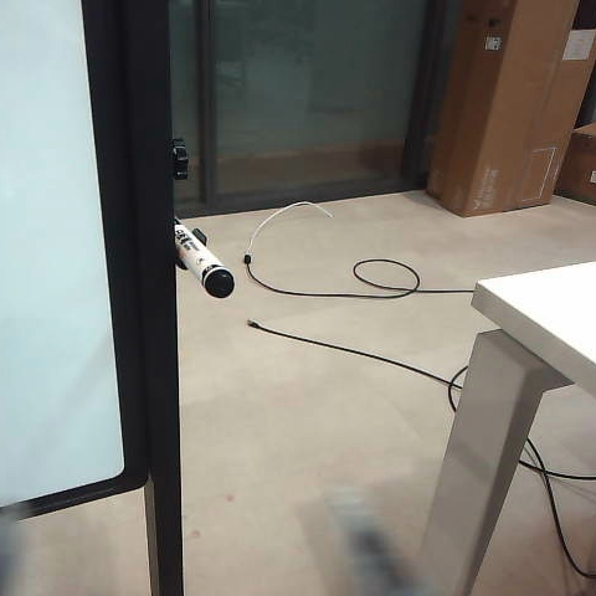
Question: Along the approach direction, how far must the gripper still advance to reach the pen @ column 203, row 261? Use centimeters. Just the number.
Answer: 19

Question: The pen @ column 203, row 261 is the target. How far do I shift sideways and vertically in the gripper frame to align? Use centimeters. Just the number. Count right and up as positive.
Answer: (-1, -5)

